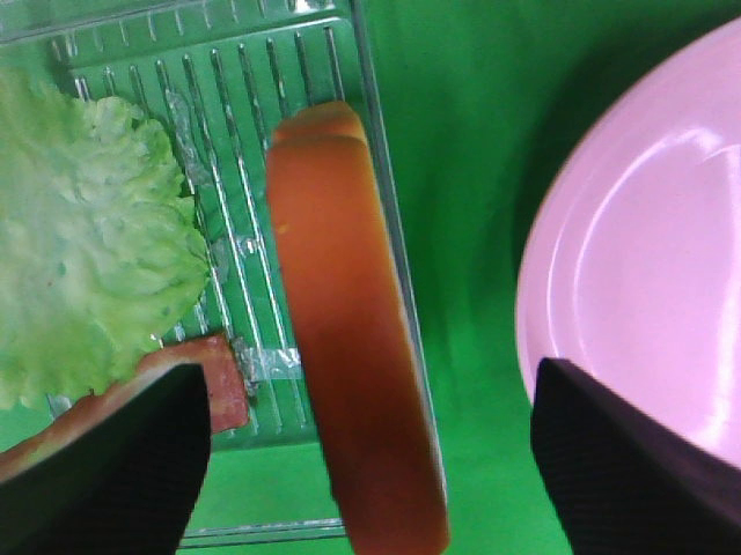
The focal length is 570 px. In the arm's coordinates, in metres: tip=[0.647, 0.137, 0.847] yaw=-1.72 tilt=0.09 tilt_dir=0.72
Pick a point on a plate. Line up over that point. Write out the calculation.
Plate: at (629, 289)
Where the gripper would land: (367, 402)
Offset right in the picture ≈ 0.094 m
Offset up in the picture ≈ -0.010 m, after correcting for the viewing angle (in raw pixels, the point is above the landing spot)
Picture right, in the arm's axes = (cos(yaw), sin(yaw)) = (cos(-1.72), sin(-1.72)) = (-0.149, -0.989)
Picture up, in the arm's axes = (-sin(yaw), cos(yaw)) = (0.989, -0.149)
Move = offset right × picture right + offset up × picture up = 0.094 × (-0.149, -0.989) + (-0.010) × (0.989, -0.149) = (-0.024, -0.091) m
Goal = tip + move = (0.647, 0.137) + (-0.024, -0.091) = (0.623, 0.046) m
Distance to move = √((-0.024)² + (-0.091)²) = 0.094 m
Lined up before the move (within 0.02 m)? 0.094 ≥ 0.02, so no
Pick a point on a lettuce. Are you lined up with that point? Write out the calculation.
Lettuce: at (104, 266)
Where the gripper would land: (367, 402)
Offset right in the picture ≈ -0.107 m
Offset up in the picture ≈ -0.007 m, after correcting for the viewing angle (in raw pixels, the point is above the landing spot)
Picture right, in the arm's axes = (cos(yaw), sin(yaw)) = (cos(-1.72), sin(-1.72)) = (-0.149, -0.989)
Picture up, in the arm's axes = (-sin(yaw), cos(yaw)) = (0.989, -0.149)
Move = offset right × picture right + offset up × picture up = -0.107 × (-0.149, -0.989) + (-0.007) × (0.989, -0.149) = (0.009, 0.107) m
Goal = tip + move = (0.647, 0.137) + (0.009, 0.107) = (0.656, 0.244) m
Distance to move = √(0.009² + 0.107²) = 0.107 m
Lined up (within 0.02 m)? 0.107 ≥ 0.02, so no
